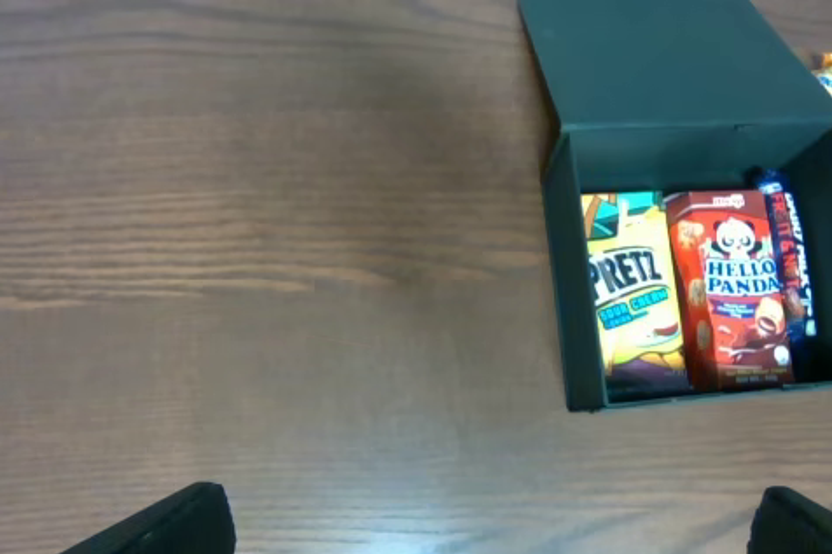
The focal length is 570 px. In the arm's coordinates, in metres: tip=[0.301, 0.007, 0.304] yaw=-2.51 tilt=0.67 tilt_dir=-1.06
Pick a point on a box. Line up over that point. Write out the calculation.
Box: pixel (689, 103)
Spot straight below the gripper: (440, 454)
Error right in the picture ~ 0.161 m
Error up in the picture ~ 0.238 m
Picture right, in the arm's axes = (cos(yaw), sin(yaw)) = (cos(-2.51), sin(-2.51)) = (-0.807, -0.590)
Picture up, in the arm's axes = (-sin(yaw), cos(yaw)) = (0.590, -0.807)
Move = error right * picture right + error up * picture up = 0.161 * (-0.807, -0.590) + 0.238 * (0.590, -0.807) = (0.010, -0.287) m
Target = tip + move = (0.301, 0.007) + (0.010, -0.287) = (0.311, -0.280) m
Length of the move = sqrt(0.010**2 + (-0.287)**2) = 0.287 m
Already lined up (within 0.02 m)? 0.287 >= 0.02, so no
